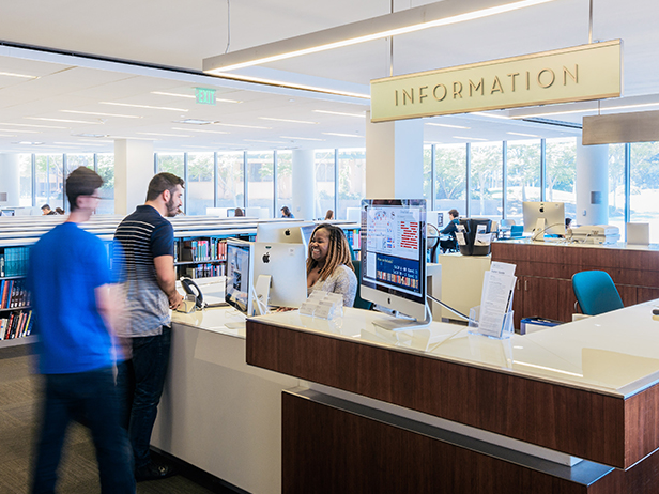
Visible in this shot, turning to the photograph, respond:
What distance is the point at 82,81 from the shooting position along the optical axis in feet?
27.0

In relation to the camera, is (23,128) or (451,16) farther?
(23,128)

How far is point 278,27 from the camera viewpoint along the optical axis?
19.7 ft

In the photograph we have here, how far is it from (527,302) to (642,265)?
136 centimetres

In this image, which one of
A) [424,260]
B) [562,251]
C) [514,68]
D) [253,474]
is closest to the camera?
[424,260]

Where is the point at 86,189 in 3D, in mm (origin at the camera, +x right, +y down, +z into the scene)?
(-1027, -240, 2850)

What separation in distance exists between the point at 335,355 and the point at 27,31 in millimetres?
5175

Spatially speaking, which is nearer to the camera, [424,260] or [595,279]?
[424,260]

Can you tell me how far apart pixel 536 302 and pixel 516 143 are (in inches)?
391

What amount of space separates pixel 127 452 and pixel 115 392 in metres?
0.28

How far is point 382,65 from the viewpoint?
783cm

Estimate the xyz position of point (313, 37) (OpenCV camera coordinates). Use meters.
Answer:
(-0.10, -1.39, 4.55)

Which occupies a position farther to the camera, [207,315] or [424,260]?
[207,315]

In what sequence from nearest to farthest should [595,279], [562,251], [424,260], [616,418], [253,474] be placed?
[616,418]
[424,260]
[253,474]
[595,279]
[562,251]

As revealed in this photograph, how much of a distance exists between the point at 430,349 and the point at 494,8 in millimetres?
2015

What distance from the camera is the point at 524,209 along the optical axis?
377 inches

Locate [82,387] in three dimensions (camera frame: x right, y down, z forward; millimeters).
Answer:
(-984, 562, 2677)

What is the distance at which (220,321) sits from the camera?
365 centimetres

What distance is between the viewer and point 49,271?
8.72 feet

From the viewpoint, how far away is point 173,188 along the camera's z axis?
11.8 ft

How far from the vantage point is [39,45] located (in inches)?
268

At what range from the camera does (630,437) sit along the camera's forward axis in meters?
1.77

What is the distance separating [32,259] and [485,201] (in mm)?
15728
